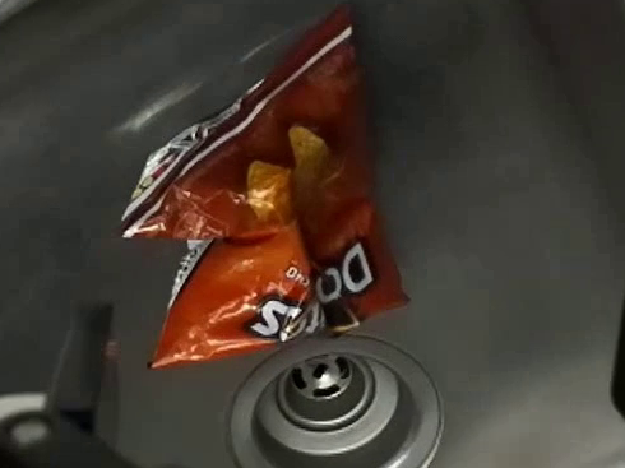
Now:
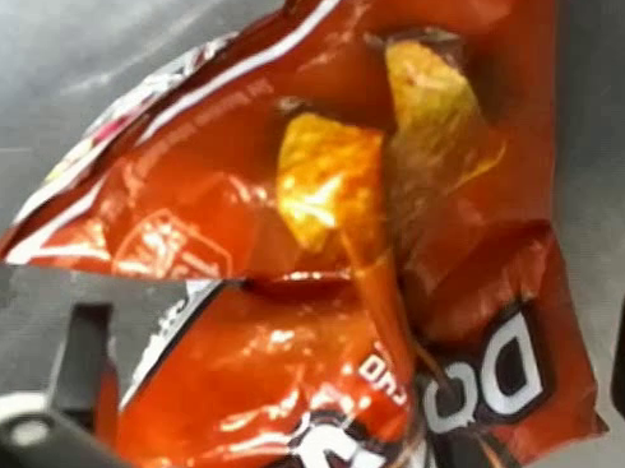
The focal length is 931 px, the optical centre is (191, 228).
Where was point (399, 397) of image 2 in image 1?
[305, 283]
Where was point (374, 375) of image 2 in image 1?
[293, 275]
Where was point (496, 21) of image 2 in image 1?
[334, 112]
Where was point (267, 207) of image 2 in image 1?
[243, 202]
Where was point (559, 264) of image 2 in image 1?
[376, 217]
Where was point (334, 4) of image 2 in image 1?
[261, 107]
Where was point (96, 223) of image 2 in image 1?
[163, 215]
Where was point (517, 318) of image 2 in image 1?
[357, 244]
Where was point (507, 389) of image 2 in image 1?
[355, 279]
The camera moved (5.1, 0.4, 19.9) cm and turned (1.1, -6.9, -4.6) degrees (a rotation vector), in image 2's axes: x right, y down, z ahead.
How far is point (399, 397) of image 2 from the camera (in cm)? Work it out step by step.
Match in image 1: (305, 283)
Lens distortion: small
With the camera's turn undone = (305, 283) rotated by (-1.1, 6.9, 4.6) degrees = (416, 316)
Disparity in y = 316 - 397 = -81 px
Pixels from centre = 316 - 228 = 88 px
Depth = (focal length × move down - pixels from centre × move ahead) / disparity = (931 × 0.4 - 88 × 19.9) / (-81) = (372.4 - 1751.2) / (-81) = -1378.8 / (-81) = 17.0 cm
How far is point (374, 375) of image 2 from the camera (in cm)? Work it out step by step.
Match in image 1: (293, 275)
Lens distortion: small
With the camera's turn undone = (293, 275) rotated by (-1.1, 6.9, 4.6) degrees = (404, 307)
Disparity in y = 307 - 375 = -68 px
Pixels from centre = 307 - 228 = 79 px
Depth = (focal length × move down - pixels from centre × move ahead) / disparity = (931 × 0.4 - 79 × 19.9) / (-68) = (372.4 - 1572.1) / (-68) = -1199.7 / (-68) = 17.6 cm
